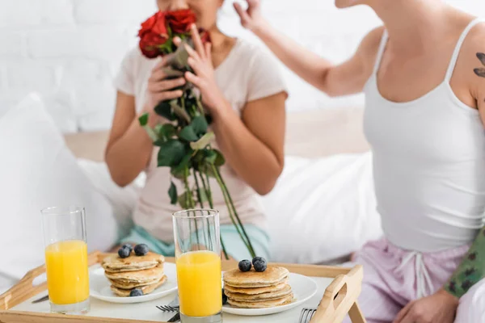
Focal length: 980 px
* **the white t-shirt seen at (239, 91) breadth (metres):** 0.5
* **the rose bouquet z distance from camera (metres):** 1.9
* **farther item, the pancake seen at (262, 303) vs the white t-shirt seen at (239, 91):** white t-shirt
* **longest extent of the rose bouquet (metres):** 0.5
* **length of the pancake seen at (262, 303) (metres):** 0.1
* **estimated 3D distance, the glass of orange juice seen at (66, 259) to the pancake seen at (262, 303) (metres):** 0.3
